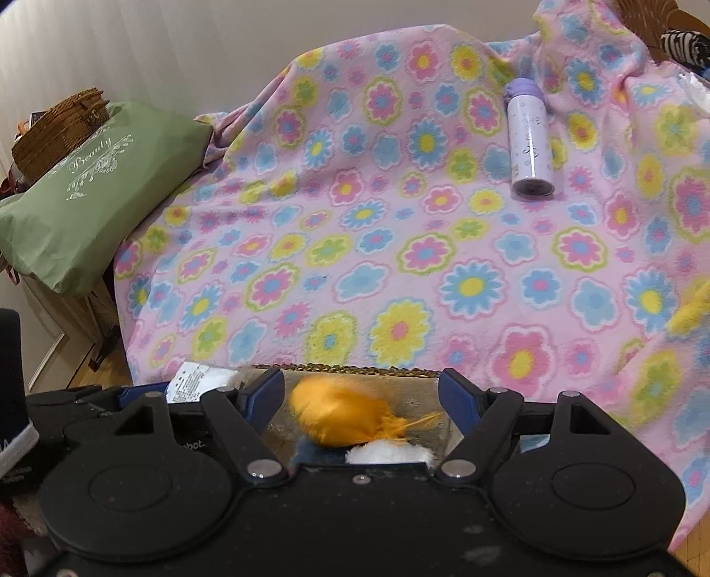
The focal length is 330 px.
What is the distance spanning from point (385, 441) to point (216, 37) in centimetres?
75.9

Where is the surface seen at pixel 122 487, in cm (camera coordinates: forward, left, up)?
(4.1, 4.4, -3.6)

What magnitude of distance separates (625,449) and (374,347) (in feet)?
0.797

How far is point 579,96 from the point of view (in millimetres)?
339

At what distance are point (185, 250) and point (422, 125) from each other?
1.445 ft

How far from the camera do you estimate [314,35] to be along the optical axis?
46.6cm

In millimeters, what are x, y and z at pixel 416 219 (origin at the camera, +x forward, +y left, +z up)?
(433, -71, 97)

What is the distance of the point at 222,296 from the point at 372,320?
213 mm

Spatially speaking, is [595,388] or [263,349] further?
[263,349]

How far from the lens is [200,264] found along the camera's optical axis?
0.459 metres

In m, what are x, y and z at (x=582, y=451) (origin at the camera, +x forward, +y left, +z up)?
(0.053, -0.047, -0.034)

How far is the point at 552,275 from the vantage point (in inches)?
11.38

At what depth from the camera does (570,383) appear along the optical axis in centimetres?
21.3

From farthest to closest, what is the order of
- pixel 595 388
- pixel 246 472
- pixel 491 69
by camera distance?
1. pixel 491 69
2. pixel 595 388
3. pixel 246 472

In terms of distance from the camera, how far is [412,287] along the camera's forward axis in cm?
32.6

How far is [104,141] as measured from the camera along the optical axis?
1.478 feet

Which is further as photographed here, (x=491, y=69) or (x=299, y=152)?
(x=299, y=152)

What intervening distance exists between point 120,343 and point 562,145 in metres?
1.911

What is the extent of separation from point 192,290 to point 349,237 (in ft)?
0.770

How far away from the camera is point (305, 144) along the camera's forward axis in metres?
0.543

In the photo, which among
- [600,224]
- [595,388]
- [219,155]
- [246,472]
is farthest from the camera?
[219,155]

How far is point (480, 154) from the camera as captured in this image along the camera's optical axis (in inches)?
17.54

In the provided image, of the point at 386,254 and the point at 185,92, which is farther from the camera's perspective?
the point at 185,92
